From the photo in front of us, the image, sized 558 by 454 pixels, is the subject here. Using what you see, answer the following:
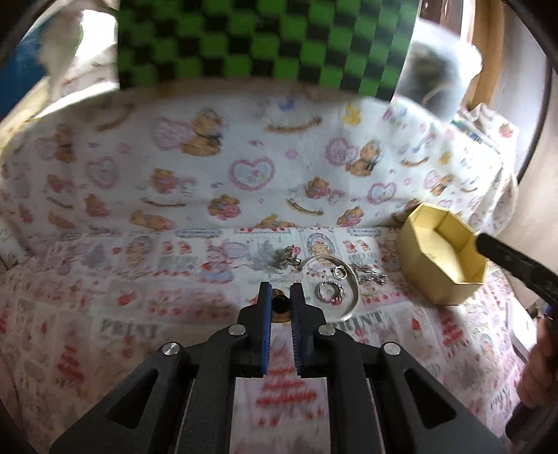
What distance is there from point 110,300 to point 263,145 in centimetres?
17.1

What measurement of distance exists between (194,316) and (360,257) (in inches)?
6.16

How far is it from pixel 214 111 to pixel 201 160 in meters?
0.04

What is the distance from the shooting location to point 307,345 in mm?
70

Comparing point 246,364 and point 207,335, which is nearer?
point 246,364

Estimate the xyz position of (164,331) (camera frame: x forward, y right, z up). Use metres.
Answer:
(0.122, -0.079, -0.068)

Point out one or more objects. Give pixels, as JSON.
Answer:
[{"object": "bangle", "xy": [352, 279]}]

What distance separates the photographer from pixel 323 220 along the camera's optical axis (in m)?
0.21

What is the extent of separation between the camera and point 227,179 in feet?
0.53

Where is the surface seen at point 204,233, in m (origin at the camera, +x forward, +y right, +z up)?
(0.189, -0.067, 0.000)

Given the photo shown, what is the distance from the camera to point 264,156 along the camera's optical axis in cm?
15.2

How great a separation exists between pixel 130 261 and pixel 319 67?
0.20 m

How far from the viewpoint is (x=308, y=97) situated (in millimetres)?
120

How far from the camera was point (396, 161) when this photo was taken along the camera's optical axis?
6.68 inches

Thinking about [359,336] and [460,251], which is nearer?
[359,336]

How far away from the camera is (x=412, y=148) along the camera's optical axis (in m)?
0.16

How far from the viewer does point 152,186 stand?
0.15m

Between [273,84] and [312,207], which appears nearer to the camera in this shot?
[273,84]
